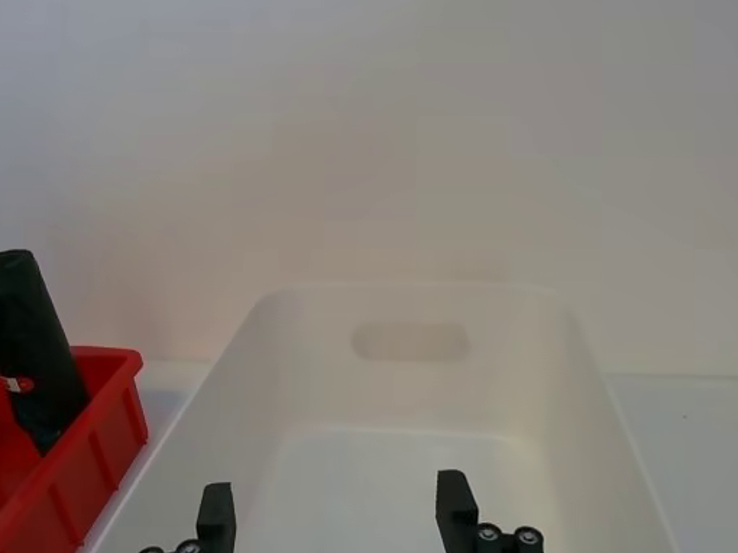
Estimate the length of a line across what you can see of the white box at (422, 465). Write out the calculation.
Real span ≈ 19.6 cm
Edges: (166, 446), (647, 483)
Apparent span = √((647 − 166)² + (483 − 446)²) = 482 px
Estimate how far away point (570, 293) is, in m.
0.428
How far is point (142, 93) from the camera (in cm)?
41.3
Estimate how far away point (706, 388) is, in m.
0.427
